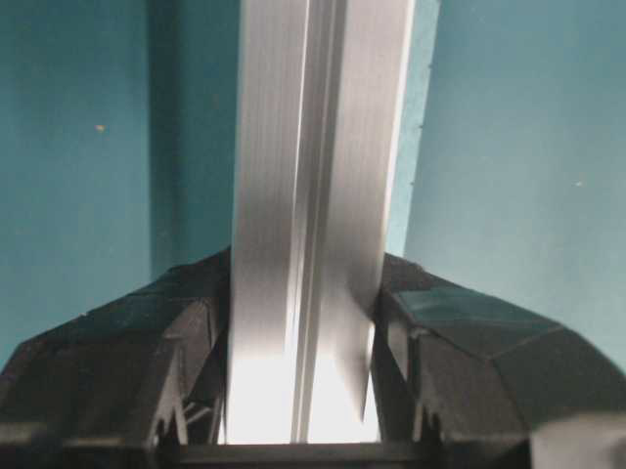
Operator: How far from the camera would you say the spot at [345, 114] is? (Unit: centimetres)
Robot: Roughly 11.2 cm.
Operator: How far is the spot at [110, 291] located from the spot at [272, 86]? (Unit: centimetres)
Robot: Roughly 13.5 cm.
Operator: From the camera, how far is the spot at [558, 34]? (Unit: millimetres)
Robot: Roughly 197 mm.
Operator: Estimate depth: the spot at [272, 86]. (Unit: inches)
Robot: Roughly 4.4 in.
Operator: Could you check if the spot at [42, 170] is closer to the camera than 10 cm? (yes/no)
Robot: No.
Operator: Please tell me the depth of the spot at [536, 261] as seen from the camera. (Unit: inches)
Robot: Roughly 8.8 in.
